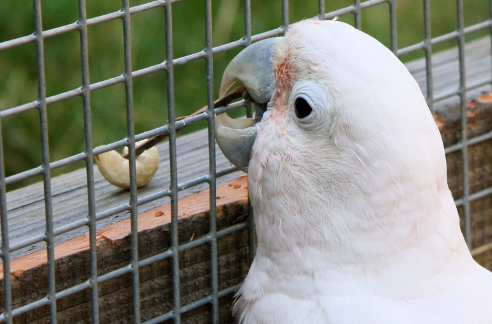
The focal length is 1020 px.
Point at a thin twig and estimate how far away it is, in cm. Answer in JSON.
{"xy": [165, 136], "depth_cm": 36.1}
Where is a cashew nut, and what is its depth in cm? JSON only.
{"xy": [122, 168], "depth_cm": 37.8}
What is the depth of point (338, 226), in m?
0.337
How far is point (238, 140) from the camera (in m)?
0.352
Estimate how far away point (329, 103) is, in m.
0.330
